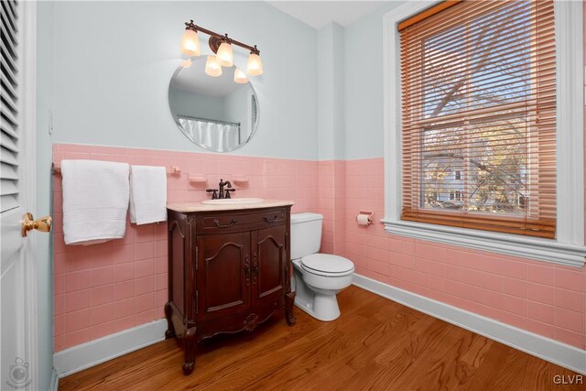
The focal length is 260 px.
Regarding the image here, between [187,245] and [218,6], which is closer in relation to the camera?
[187,245]

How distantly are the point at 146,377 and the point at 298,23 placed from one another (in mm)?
2862

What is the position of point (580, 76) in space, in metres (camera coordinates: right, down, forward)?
(1.51, -0.62, 1.37)

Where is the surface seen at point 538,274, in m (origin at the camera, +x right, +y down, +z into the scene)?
(1.44, 0.46, 1.53)

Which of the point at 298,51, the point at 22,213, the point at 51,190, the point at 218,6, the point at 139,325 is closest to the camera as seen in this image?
the point at 22,213

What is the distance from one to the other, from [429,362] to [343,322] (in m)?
0.57

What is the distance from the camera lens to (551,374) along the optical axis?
138 centimetres

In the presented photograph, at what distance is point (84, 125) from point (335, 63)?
206 centimetres

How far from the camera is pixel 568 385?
131 cm

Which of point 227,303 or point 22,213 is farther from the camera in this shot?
point 227,303

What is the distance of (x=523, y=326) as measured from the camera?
5.22ft

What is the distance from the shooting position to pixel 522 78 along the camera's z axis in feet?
5.16

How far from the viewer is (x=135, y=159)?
5.18 feet

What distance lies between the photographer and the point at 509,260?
5.35 feet

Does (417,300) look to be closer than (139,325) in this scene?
No

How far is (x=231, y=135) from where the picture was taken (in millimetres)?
1967

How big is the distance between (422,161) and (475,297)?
1027 millimetres

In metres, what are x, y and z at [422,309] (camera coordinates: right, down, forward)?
(1.01, 0.89, 2.03)

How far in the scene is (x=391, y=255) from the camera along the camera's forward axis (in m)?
2.24

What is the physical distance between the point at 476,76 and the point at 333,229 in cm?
158

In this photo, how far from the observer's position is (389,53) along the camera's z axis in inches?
85.8

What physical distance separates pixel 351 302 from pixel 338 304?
0.12 metres

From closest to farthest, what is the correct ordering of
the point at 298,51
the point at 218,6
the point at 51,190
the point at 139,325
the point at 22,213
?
the point at 22,213 → the point at 51,190 → the point at 139,325 → the point at 218,6 → the point at 298,51
